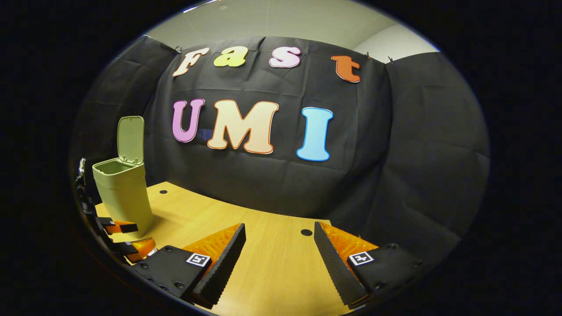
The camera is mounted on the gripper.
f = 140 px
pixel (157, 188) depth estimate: 719mm.
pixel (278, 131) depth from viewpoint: 695mm.
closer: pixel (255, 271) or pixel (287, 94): Pixel (255, 271).
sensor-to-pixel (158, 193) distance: 666mm.
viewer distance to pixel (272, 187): 754mm.
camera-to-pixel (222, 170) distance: 767mm.
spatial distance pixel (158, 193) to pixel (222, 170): 487mm.
